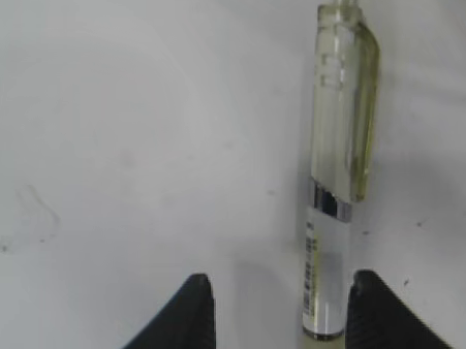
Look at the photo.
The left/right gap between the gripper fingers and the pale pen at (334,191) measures 1.5 cm right.
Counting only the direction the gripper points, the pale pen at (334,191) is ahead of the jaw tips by 1.5 cm.
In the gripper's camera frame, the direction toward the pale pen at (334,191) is up.
